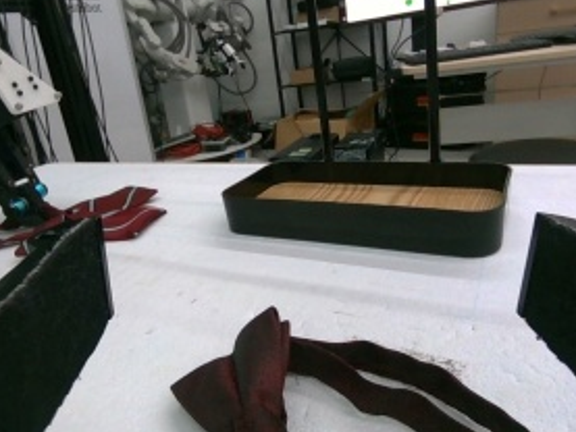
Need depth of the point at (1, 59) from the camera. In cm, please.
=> 34.1 cm
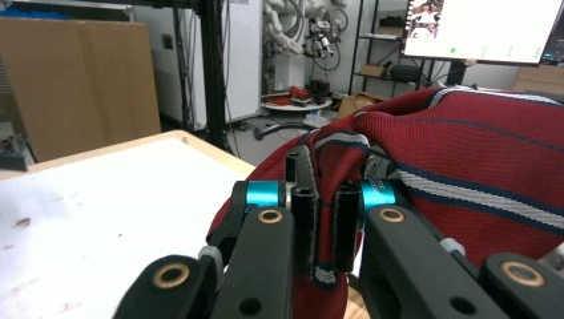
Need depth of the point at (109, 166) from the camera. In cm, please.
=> 60.6 cm
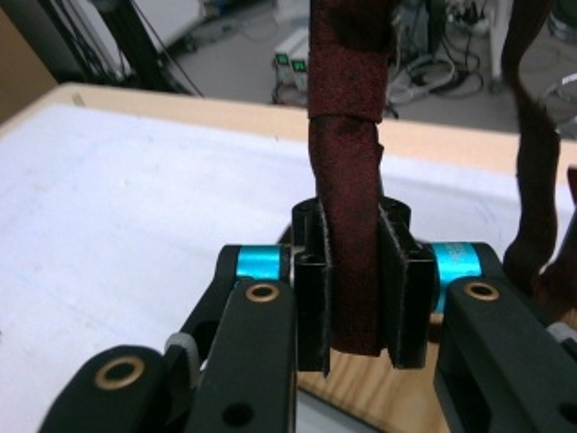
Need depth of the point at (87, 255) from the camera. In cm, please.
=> 32.3 cm
